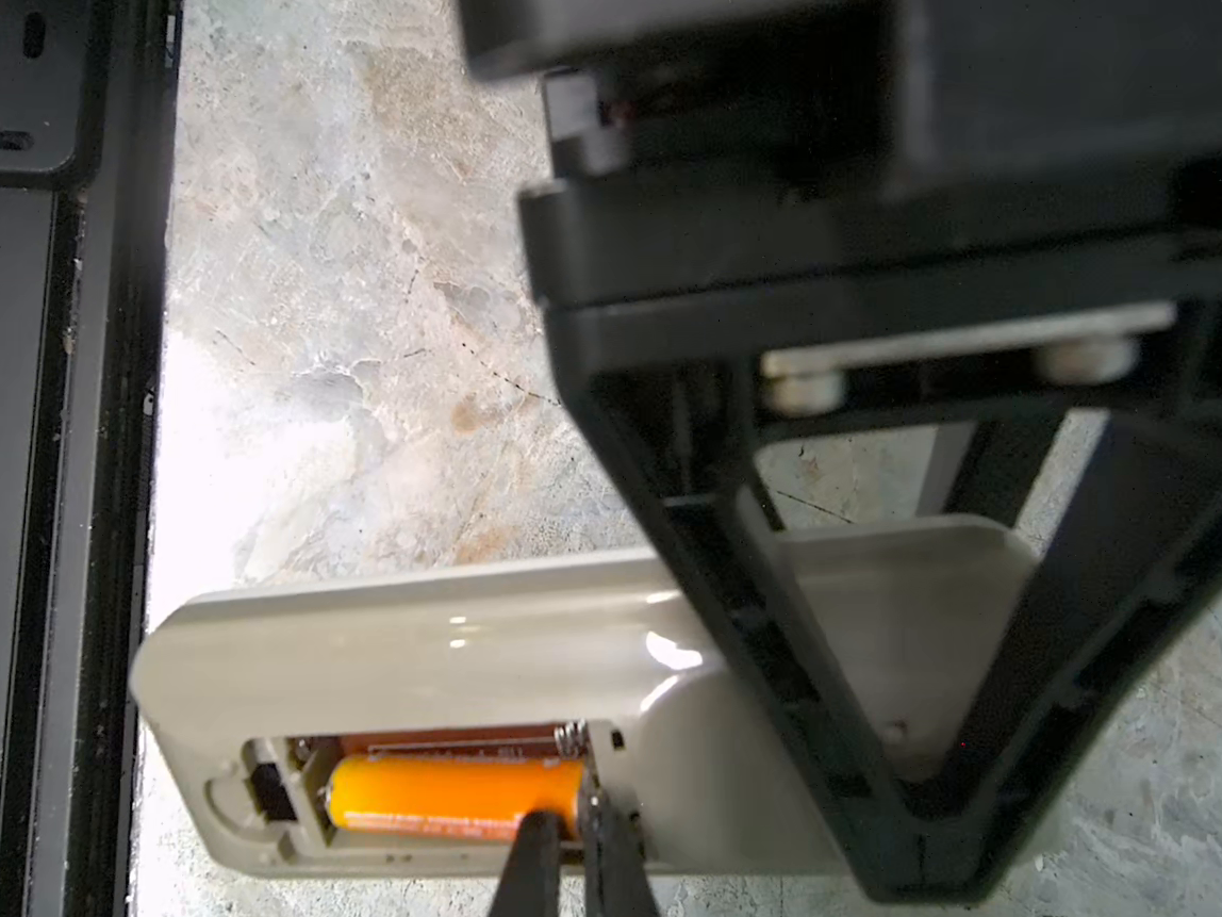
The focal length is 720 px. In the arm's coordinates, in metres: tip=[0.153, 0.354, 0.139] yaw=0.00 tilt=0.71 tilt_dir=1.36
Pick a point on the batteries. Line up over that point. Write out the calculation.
Batteries: at (443, 797)
Going straight down, the gripper lands at: (556, 850)
Gap right in the image ~ -0.014 m
Gap up in the image ~ 0.004 m
Image right, in the arm's axes = (cos(yaw), sin(yaw)) = (cos(0.00), sin(0.00)) = (1.000, 0.000)
Image up, in the arm's axes = (-sin(yaw), cos(yaw)) = (0.000, 1.000)
Move = gap right * image right + gap up * image up = -0.014 * (1.000, 0.000) + 0.004 * (0.000, 1.000) = (-0.014, 0.004) m
Target = tip + move = (0.153, 0.354) + (-0.014, 0.004) = (0.139, 0.358) m
Length of the move = sqrt((-0.014)**2 + 0.004**2) = 0.015 m
Already lined up (within 0.02 m)? 0.015 < 0.02, so yes
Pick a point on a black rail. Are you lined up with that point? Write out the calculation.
Black rail: at (1, 586)
Going straight down, the gripper lands at: (556, 850)
Gap right in the image ~ -0.138 m
Gap up in the image ~ 0.036 m
Image right, in the arm's axes = (cos(yaw), sin(yaw)) = (cos(0.00), sin(0.00)) = (1.000, 0.000)
Image up, in the arm's axes = (-sin(yaw), cos(yaw)) = (0.000, 1.000)
Move = gap right * image right + gap up * image up = -0.138 * (1.000, 0.000) + 0.036 * (0.000, 1.000) = (-0.138, 0.036) m
Target = tip + move = (0.153, 0.354) + (-0.138, 0.036) = (0.015, 0.390) m
Length of the move = sqrt((-0.138)**2 + 0.036**2) = 0.143 m
Lined up (within 0.02 m)? 0.143 >= 0.02, so no
